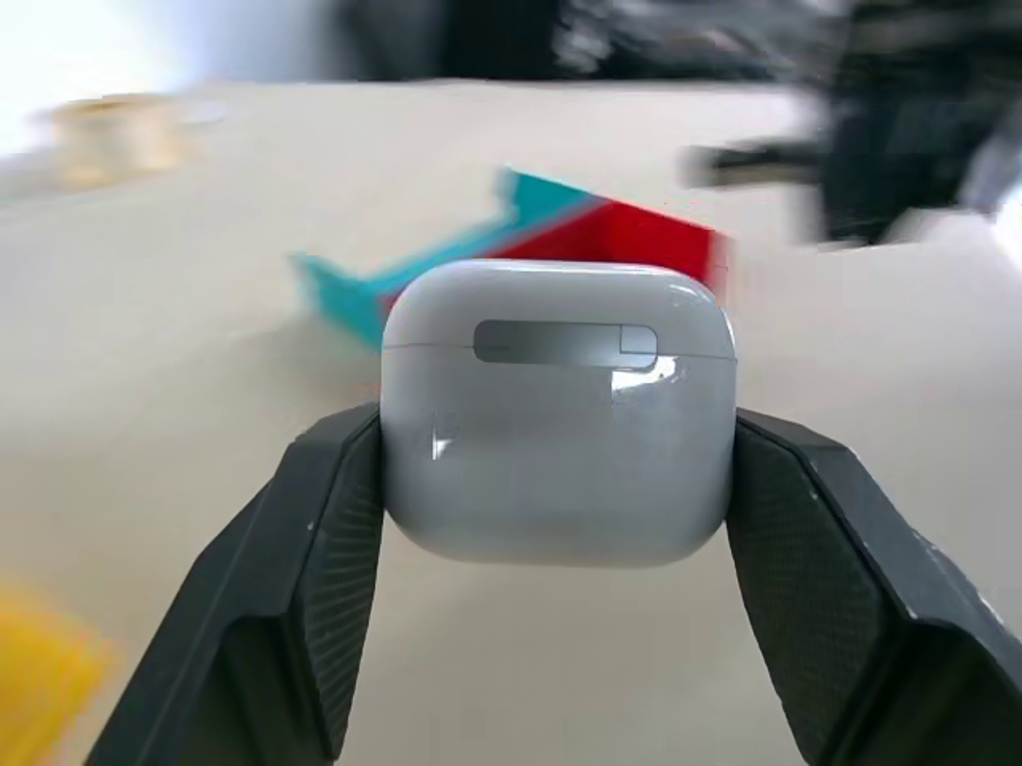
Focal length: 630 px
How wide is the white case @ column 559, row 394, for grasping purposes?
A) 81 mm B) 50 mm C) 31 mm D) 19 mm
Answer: B
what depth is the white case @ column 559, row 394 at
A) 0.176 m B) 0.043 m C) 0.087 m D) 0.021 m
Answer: C
